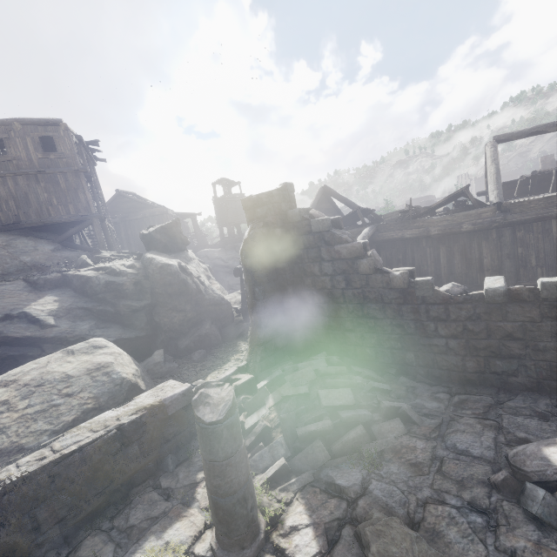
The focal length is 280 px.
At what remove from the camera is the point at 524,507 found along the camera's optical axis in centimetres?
361

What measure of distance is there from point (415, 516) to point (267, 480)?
2.29 meters

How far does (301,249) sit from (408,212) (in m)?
7.66

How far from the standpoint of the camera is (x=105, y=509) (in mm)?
4789

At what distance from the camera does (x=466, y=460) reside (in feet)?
14.9

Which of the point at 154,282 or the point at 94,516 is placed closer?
the point at 94,516

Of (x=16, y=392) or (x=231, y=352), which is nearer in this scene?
(x=16, y=392)

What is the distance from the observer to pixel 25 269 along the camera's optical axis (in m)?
14.4

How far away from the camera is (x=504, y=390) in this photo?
5.98 m

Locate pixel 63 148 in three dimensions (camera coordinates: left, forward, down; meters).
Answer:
(12.94, 16.73, -7.82)

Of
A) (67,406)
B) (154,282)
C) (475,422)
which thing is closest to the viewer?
(475,422)

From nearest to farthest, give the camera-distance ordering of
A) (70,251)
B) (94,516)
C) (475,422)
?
(94,516)
(475,422)
(70,251)

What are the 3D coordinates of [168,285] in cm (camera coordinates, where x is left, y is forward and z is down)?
(494, 1251, 33)

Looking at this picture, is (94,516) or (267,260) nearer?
(94,516)

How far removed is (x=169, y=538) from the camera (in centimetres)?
413

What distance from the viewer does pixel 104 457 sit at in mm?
4789

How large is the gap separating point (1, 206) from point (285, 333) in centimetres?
1821

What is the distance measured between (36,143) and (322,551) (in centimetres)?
2245

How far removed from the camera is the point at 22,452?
18.4ft

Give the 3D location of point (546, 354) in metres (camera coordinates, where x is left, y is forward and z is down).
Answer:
(-5.29, 5.48, 1.50)

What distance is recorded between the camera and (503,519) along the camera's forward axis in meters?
3.60

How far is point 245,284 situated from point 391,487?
5.65 m

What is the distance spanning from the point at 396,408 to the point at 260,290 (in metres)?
4.43
